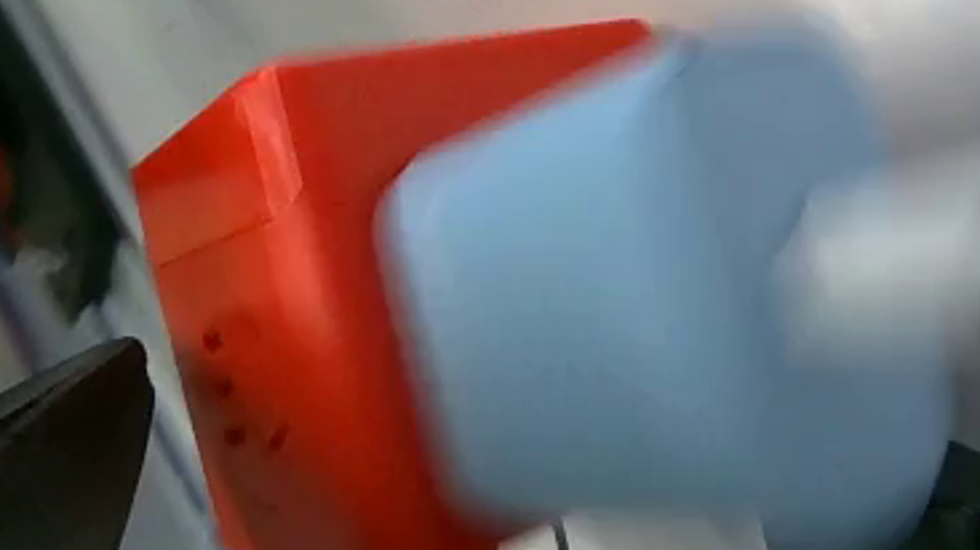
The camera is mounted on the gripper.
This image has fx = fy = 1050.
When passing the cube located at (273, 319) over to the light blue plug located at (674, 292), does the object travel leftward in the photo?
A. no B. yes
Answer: A.
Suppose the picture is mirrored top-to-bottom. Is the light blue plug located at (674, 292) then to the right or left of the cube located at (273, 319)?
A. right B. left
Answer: A.
